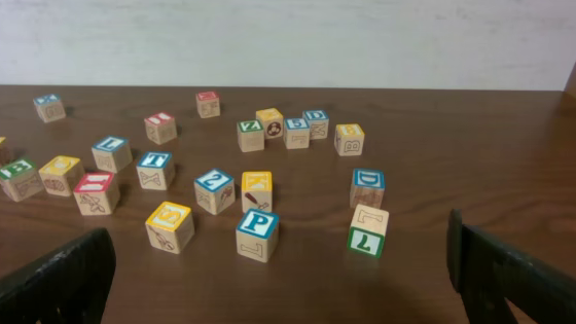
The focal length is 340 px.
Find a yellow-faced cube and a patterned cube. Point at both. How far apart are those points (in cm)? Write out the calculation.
Yellow-faced cube: at (170, 222), depth ≈ 28.9 cm
Patterned cube: at (213, 185), depth ≈ 33.3 cm
Offset in the image plane ≈ 3.9 cm
Depth offset = 33.3 − 28.9 = 4.4 cm
Total distance = √(offset in the image plane² + depth offset²) = √(3.9² + 4.4²) = 5.9 cm
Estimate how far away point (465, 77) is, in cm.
63.3
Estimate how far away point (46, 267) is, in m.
0.07
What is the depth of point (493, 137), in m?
0.49
